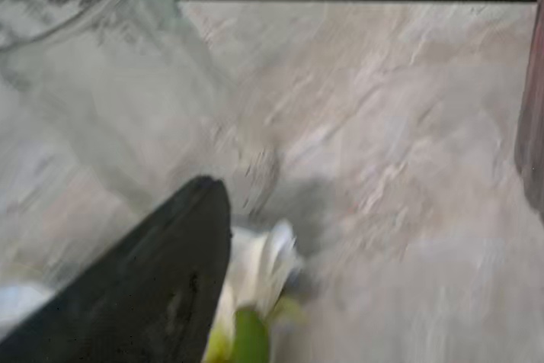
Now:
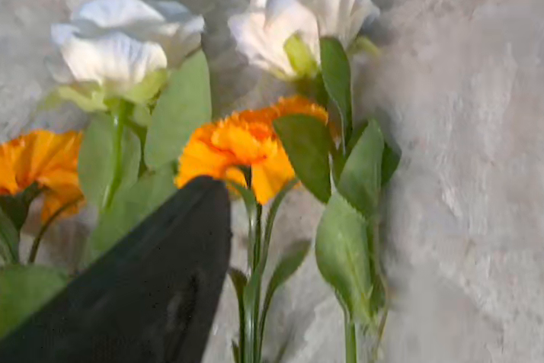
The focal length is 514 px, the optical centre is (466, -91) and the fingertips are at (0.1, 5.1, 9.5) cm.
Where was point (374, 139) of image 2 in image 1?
out of view
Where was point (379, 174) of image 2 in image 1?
out of view
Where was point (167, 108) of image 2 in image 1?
out of view
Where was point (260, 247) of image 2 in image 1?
out of view
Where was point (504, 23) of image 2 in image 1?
[437, 259]
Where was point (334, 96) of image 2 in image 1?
out of view
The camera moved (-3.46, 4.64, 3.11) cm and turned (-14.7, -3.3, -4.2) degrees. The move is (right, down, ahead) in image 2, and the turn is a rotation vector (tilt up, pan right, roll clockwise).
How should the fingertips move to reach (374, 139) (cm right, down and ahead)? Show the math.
In image 1: out of view, so can't triangulate
Depth by eye ≈ 27.2 cm
Right of the camera ≈ -4.9 cm
Down from the camera ≈ 11.4 cm
Offset = (right, down, depth) - fingertips = (-4.9, 11.4, 27.2) - (0.1, 5.1, 9.5) = (-5.0, 6.3, 17.7) cm
Would the fingertips close on that exact spot? no
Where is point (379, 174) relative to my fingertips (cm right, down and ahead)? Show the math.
In image 1: out of view, so can't triangulate
Depth by eye ≈ 27.4 cm
Right of the camera ≈ -4.6 cm
Down from the camera ≈ 13.2 cm
Offset = (right, down, depth) - fingertips = (-4.6, 13.2, 27.4) - (0.1, 5.1, 9.5) = (-4.7, 8.1, 17.9) cm
Would the fingertips close on that exact spot? no
